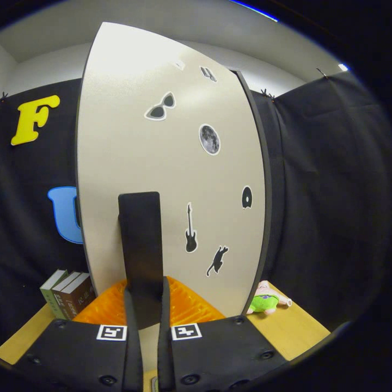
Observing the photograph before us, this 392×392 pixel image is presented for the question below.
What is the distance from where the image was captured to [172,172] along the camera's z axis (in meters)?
0.163

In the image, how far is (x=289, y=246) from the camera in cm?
86.8

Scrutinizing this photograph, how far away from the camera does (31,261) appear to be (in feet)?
1.491

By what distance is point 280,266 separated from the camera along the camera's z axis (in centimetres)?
87.1

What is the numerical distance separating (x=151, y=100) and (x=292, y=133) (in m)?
0.966

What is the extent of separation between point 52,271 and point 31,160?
54.2 centimetres

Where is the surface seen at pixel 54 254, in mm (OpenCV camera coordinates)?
(-542, 272, 501)

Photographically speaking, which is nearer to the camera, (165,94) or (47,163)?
(165,94)

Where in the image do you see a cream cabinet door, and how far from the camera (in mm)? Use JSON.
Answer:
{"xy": [146, 147], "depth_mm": 147}

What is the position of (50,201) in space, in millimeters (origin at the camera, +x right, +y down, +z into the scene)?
(-531, 19, 500)

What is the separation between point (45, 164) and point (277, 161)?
105.5 centimetres

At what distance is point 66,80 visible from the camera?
1.534ft

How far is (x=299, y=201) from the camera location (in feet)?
2.833

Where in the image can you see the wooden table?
(297, 328)

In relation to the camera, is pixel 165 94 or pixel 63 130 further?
pixel 63 130

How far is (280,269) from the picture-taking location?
2.858 ft

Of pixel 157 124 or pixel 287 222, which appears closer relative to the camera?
pixel 157 124

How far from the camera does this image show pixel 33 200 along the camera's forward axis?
18.70 inches

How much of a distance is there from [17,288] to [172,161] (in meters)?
0.945
